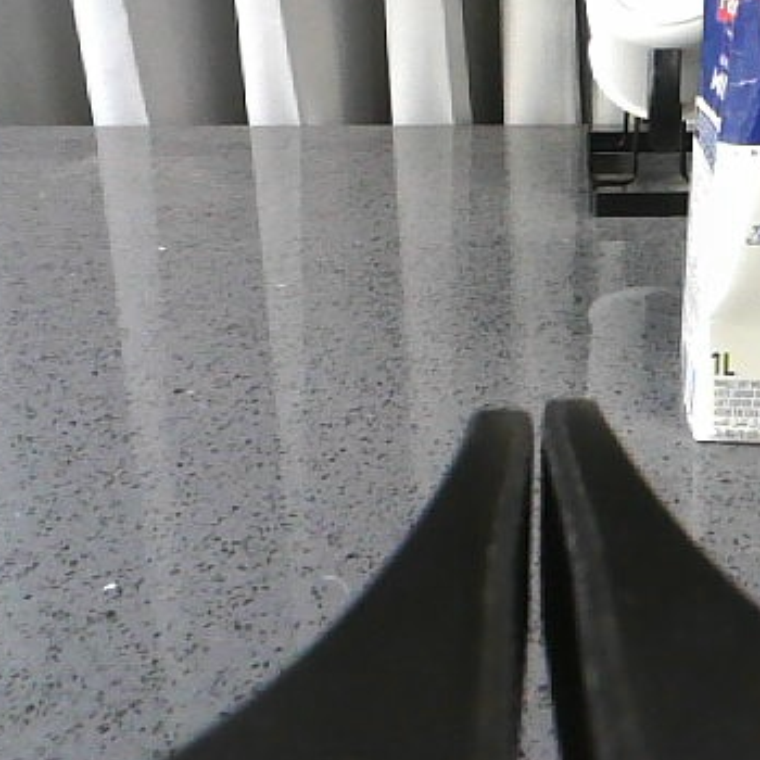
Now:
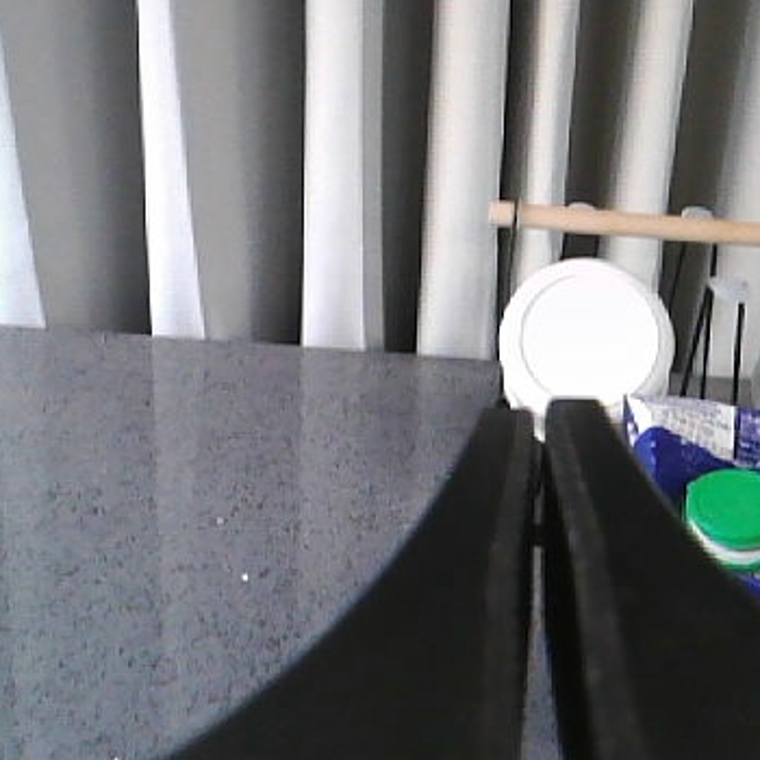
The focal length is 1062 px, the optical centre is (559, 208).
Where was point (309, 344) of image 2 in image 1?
[400, 119]
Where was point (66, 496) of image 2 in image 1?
[182, 206]
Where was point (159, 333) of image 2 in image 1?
[256, 122]
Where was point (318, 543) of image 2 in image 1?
[424, 221]
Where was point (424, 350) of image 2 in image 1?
[511, 120]
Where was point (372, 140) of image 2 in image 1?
out of view
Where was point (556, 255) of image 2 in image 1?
out of view
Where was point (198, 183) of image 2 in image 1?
out of view
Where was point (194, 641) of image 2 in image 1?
[314, 274]
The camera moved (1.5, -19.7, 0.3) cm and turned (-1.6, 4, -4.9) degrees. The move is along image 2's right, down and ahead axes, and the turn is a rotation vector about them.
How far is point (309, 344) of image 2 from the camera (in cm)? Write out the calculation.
Match in image 1: (400, 119)
Lens distortion: small
Corrected for the turn = (400, 119) rotated by (1.6, -4, 4.9) degrees = (332, 71)
Parallax in y = 71 - 344 = -273 px
Pixels from centre = 71 - 208 = -137 px
Depth = (focal length * move down - pixels from centre * move ahead) / parallax = (1062 * (-19.7) - (-137) * 0.3) / (-273) = (-20921.4 - (-41.1)) / (-273) = -20880.3 / (-273) = 76.5 cm
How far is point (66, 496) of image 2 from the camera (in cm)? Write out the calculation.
Match in image 1: (182, 206)
Lens distortion: small
Corrected for the turn = (182, 206) rotated by (1.6, -4, 4.9) degrees = (99, 140)
Parallax in y = 140 - 496 = -356 px
Pixels from centre = 140 - 208 = -68 px
Depth = (focal length * move down - pixels from centre * move ahead) / parallax = (1062 * (-19.7) - (-68) * 0.3) / (-356) = (-20921.4 - (-20.4)) / (-356) = -20901 / (-356) = 58.7 cm
